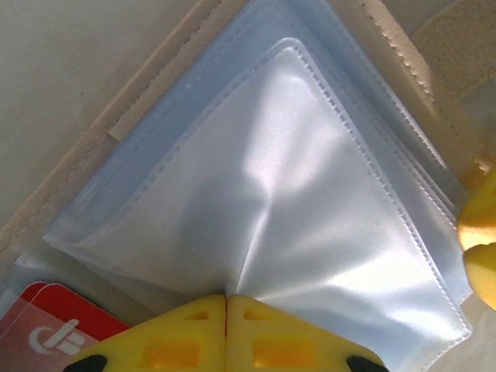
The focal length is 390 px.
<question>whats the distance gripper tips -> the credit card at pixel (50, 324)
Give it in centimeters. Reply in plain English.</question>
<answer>The distance separating the credit card at pixel (50, 324) from the fingertips is 3.9 centimeters.</answer>
